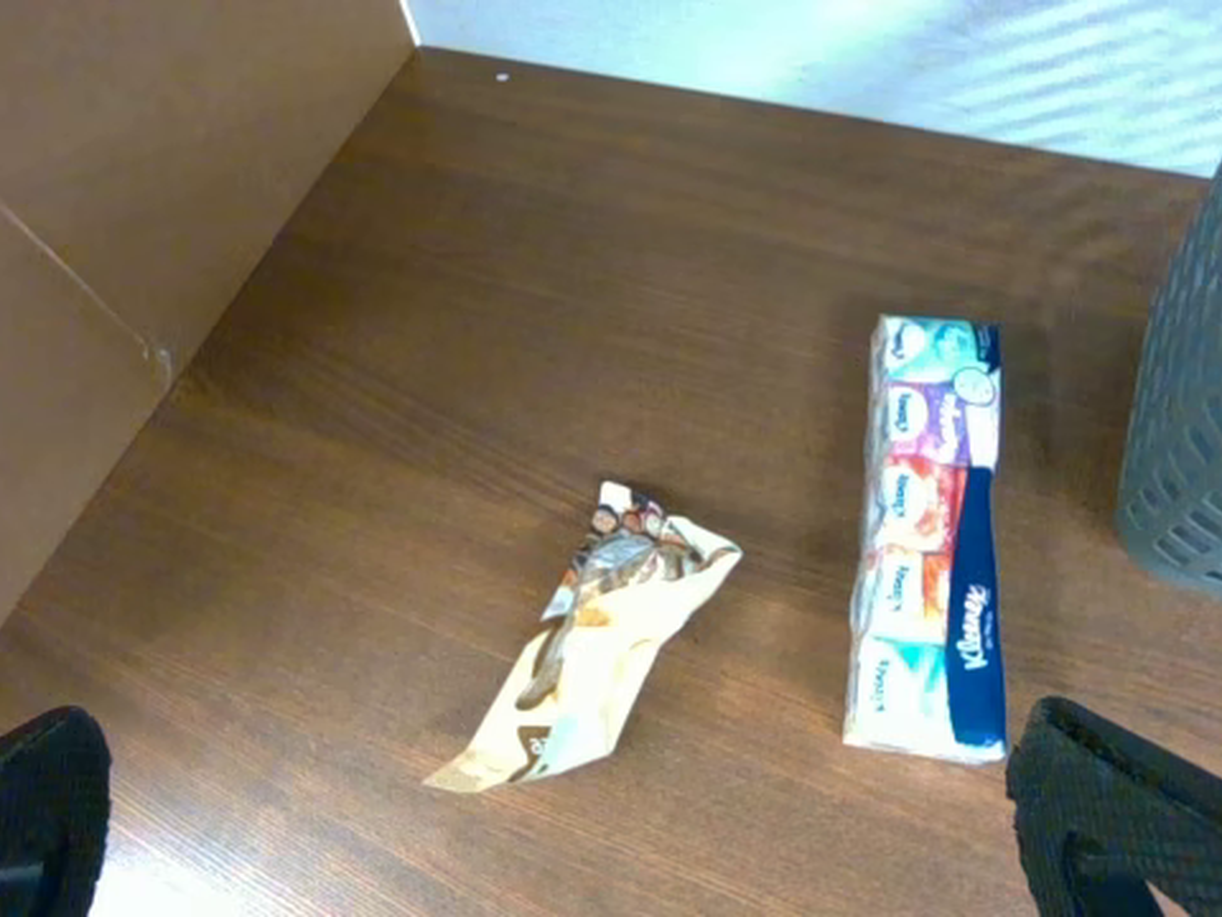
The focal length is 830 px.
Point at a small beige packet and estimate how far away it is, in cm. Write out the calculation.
Location: (653, 564)
Opposite edges: (515, 781), (674, 517)
Size in pixels = √((674 − 515)² + (781 − 517)²) = 308 px
Real size ≈ 17.6 cm
Distance from the camera = focal length × real size ÷ size in pixels = 830 × 17.6 ÷ 308 = 47.4 cm
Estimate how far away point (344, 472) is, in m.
0.605
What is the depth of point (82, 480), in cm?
61.4
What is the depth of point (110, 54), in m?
0.534
